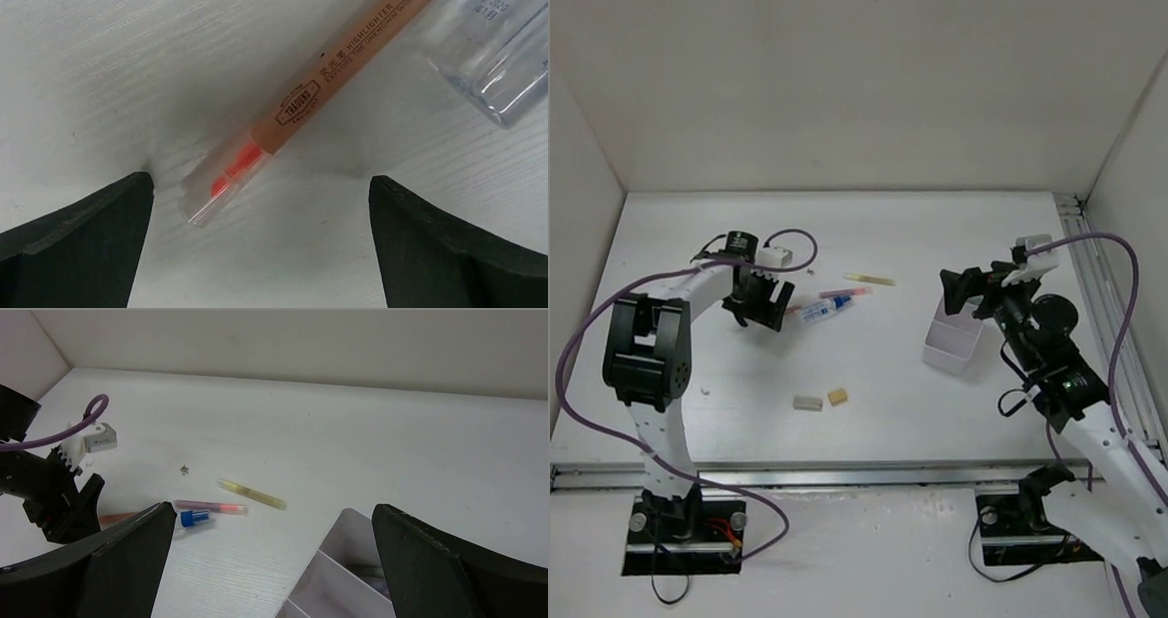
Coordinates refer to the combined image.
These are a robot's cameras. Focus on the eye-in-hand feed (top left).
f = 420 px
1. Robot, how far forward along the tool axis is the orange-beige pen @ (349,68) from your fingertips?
16 mm.
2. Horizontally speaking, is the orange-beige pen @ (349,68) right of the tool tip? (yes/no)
Yes.
